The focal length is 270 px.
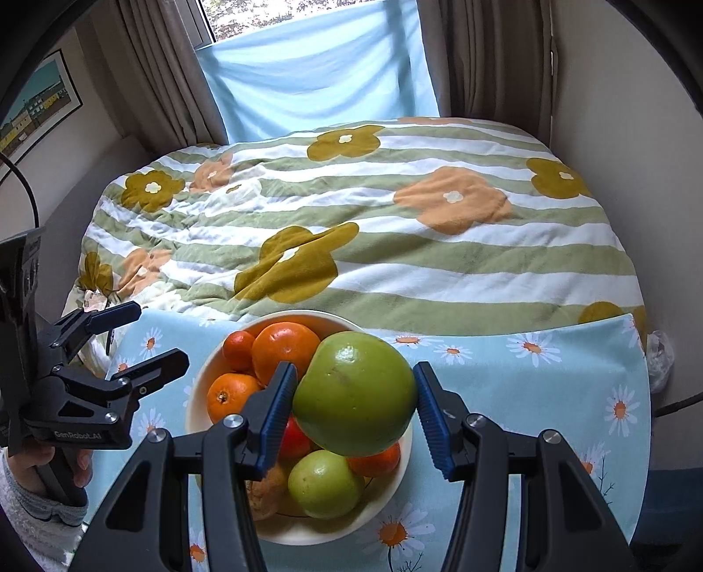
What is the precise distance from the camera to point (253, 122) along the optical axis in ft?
3.830

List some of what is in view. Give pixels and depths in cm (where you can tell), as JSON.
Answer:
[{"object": "big green fruit", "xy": [356, 396], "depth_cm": 9.4}, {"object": "window", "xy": [246, 17]}, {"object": "blue cloth", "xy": [320, 79], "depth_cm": 97.1}]

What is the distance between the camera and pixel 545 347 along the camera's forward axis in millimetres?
219

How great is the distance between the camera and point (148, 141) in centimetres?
99.8

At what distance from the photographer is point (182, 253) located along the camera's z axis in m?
0.731

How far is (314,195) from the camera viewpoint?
706mm

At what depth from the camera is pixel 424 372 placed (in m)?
0.106

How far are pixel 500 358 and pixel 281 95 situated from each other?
57.24 inches

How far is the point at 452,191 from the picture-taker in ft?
1.971

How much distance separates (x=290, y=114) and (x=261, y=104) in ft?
0.571

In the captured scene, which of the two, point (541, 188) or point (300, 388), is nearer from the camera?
point (300, 388)

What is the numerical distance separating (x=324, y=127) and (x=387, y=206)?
0.626 meters

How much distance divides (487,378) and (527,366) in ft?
0.143

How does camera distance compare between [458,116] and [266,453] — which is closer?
[266,453]

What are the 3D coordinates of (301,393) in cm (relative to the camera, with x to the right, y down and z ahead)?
(-2.0, 3.7, 10.1)

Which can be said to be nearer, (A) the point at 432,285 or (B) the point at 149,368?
(B) the point at 149,368

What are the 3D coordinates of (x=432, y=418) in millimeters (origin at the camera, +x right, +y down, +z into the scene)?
(28, 41, 84)

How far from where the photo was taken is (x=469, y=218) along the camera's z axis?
54.0 cm
